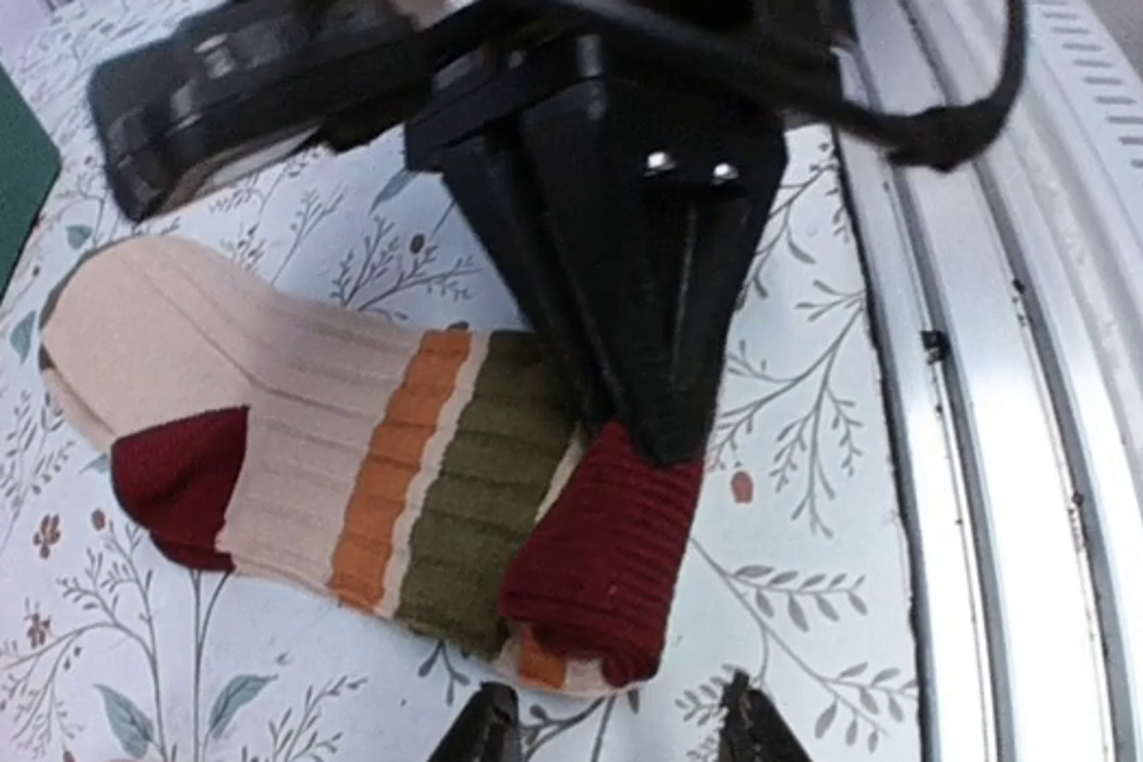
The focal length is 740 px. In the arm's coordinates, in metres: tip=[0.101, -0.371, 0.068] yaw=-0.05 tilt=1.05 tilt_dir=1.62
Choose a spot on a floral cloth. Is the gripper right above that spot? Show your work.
Floral cloth: at (297, 708)
Spot straight below the gripper: (669, 744)
Error right in the image ~ -0.094 m
Error up in the image ~ 0.004 m
Image right, in the arm's axes = (cos(yaw), sin(yaw)) = (cos(-0.05), sin(-0.05)) = (0.999, -0.050)
Image up, in the arm's axes = (-sin(yaw), cos(yaw)) = (0.050, 0.999)
Move = error right * image right + error up * image up = -0.094 * (0.999, -0.050) + 0.004 * (0.050, 0.999) = (-0.094, 0.009) m
New position = tip + move = (0.101, -0.371) + (-0.094, 0.009) = (0.007, -0.362) m
Length of the move = sqrt((-0.094)**2 + 0.009**2) = 0.094 m
Lined up (within 0.02 m)? 0.094 >= 0.02, so no
